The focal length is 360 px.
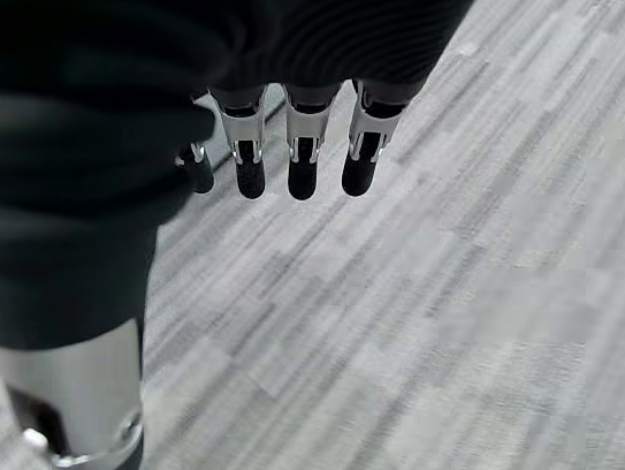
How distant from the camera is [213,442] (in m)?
0.593

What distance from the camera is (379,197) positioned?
2.688 ft

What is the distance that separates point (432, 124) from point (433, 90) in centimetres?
11.7

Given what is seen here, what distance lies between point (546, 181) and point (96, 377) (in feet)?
2.950

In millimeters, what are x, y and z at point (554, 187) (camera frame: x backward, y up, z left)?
(-787, 91, -473)

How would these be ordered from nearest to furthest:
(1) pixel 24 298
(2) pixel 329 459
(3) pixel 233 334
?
(1) pixel 24 298
(2) pixel 329 459
(3) pixel 233 334

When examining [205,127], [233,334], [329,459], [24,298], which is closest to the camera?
[24,298]

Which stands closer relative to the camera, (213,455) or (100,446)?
(100,446)

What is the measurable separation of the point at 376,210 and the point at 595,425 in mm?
501

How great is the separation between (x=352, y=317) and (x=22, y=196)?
2.189ft

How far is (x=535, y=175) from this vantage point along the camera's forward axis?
0.805 metres

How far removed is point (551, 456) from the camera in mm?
539

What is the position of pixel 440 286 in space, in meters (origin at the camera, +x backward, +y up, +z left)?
(-0.698, -0.096, -0.234)

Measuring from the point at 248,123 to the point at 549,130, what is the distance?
2.983 feet

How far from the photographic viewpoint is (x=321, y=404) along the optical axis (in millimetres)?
605

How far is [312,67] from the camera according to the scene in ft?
0.285

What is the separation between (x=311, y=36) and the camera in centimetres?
7.7

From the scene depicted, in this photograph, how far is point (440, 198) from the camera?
2.625 ft

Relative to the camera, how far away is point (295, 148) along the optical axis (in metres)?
0.181

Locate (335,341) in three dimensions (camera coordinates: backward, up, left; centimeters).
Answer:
(-66.1, -19.6, -4.2)

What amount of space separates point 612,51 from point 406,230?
2.316 ft

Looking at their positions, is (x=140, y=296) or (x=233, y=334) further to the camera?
(x=233, y=334)

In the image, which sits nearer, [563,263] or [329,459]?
[329,459]
